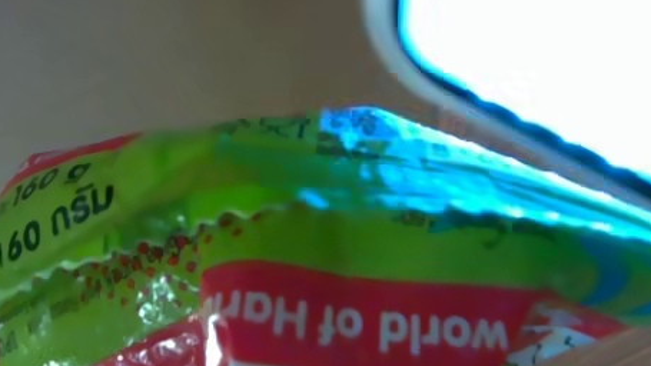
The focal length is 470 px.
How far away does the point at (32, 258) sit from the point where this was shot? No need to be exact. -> Roughly 3 inches from the viewpoint.
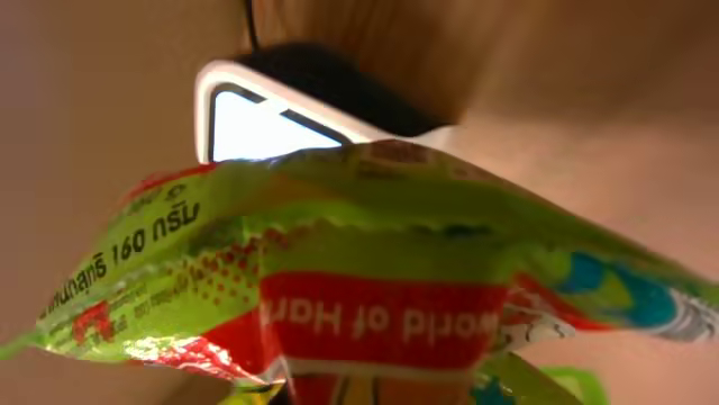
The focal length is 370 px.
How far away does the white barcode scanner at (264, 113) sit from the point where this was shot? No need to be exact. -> Roughly 7 inches from the viewpoint.
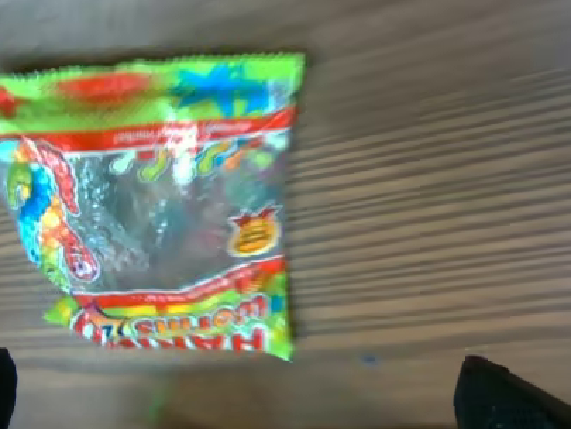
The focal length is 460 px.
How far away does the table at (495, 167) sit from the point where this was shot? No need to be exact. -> Roughly 8 inches from the viewpoint.
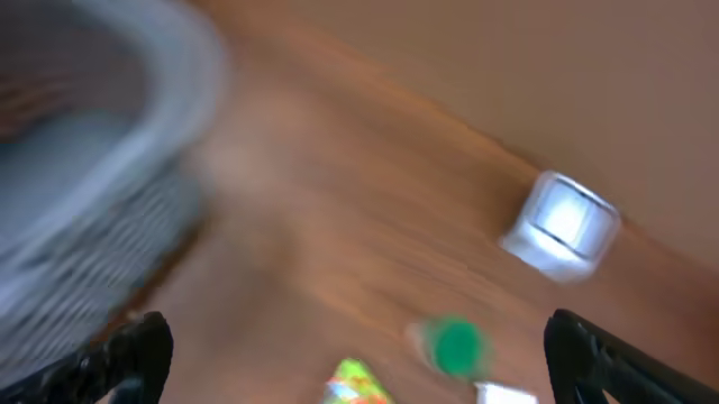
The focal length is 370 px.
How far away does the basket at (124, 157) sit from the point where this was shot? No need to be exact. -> Roughly 8 inches from the viewpoint.
